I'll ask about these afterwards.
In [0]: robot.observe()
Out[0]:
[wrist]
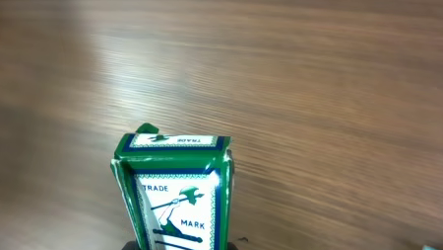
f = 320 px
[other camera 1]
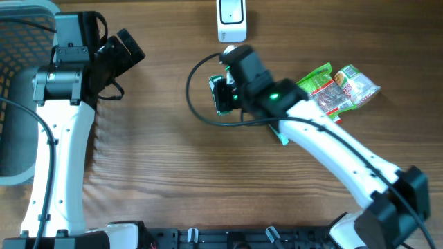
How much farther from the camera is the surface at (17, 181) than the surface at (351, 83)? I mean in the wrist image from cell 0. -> approximately 5.5 cm
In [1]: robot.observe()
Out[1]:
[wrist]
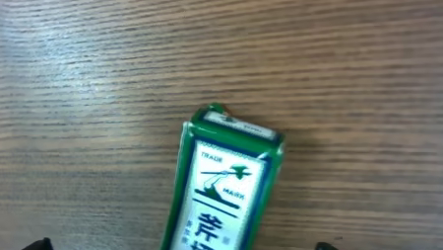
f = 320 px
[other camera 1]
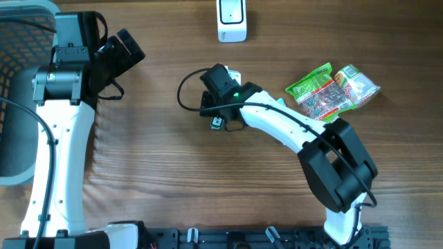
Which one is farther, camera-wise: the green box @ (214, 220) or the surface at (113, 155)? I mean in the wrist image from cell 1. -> the surface at (113, 155)
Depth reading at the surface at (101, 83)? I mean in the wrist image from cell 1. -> approximately 13.6 cm
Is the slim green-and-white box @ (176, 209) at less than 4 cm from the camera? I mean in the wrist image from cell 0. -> no
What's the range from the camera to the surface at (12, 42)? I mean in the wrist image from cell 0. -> approximately 36.8 cm
